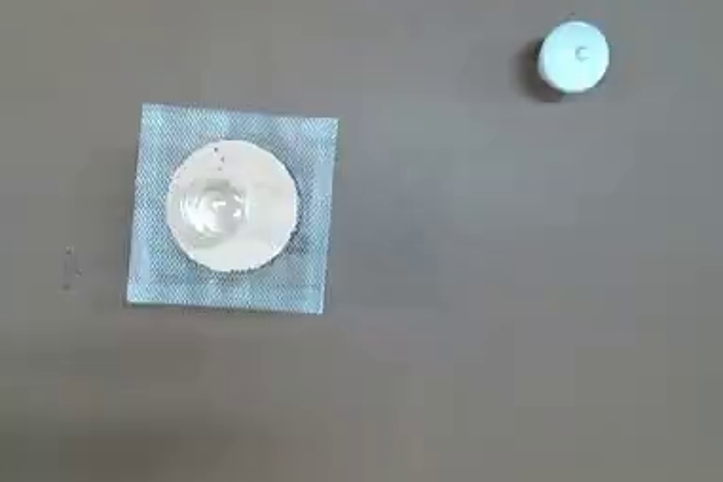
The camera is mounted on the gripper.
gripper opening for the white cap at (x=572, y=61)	2.1 inches
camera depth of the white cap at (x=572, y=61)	21.6 inches
